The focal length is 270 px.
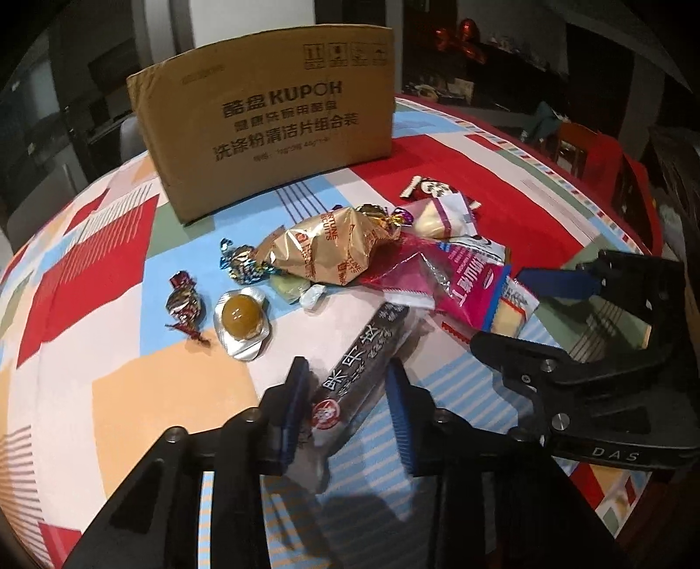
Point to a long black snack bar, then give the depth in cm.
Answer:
[368,350], 11.8 cm

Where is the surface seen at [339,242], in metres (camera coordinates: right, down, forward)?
(-0.004, -0.028, 0.137)

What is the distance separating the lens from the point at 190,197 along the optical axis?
0.637 feet

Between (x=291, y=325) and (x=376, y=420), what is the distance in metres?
0.069

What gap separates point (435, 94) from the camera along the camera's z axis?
66.81 inches

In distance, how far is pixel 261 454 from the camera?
0.065 meters

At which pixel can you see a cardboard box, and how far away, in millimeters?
(267, 127), 185 millimeters

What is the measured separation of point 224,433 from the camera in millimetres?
69

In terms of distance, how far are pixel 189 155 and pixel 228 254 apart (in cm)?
9.5

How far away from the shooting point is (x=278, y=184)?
0.234m

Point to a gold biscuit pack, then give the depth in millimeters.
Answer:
[324,250], 139 millimeters

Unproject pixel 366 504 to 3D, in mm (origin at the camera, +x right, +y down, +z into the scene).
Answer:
(9, 89, 90)

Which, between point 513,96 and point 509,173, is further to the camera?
point 513,96

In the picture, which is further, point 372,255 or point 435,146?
point 435,146

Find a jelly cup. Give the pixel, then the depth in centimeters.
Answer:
[243, 322], 13.6 centimeters

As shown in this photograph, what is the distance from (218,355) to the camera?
136 millimetres

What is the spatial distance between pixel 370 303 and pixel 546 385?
4.04 inches

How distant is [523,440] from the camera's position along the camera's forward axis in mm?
62

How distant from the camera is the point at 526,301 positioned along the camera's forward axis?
5.68 inches

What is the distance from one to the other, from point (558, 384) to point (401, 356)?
3.10 inches
